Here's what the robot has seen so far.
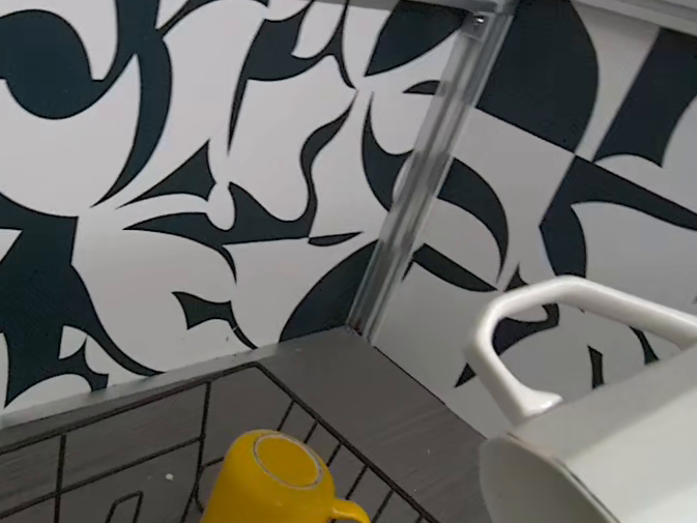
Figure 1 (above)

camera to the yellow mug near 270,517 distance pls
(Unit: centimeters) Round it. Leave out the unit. 46
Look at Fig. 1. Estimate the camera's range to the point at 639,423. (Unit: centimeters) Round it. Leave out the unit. 23
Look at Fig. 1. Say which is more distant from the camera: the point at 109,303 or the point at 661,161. point at 661,161
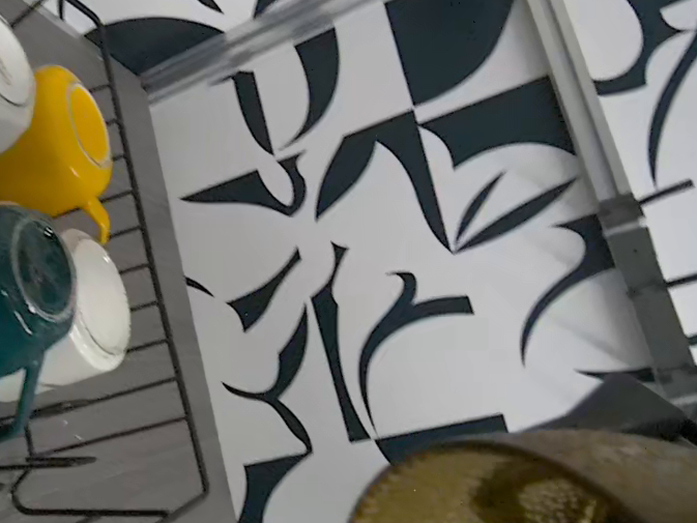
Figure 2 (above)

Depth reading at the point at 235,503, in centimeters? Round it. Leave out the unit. 83
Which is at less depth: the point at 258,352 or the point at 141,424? point at 141,424
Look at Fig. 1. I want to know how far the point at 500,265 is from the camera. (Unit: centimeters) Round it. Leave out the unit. 92
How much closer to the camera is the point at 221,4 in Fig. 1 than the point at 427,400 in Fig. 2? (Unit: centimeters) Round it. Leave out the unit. 20
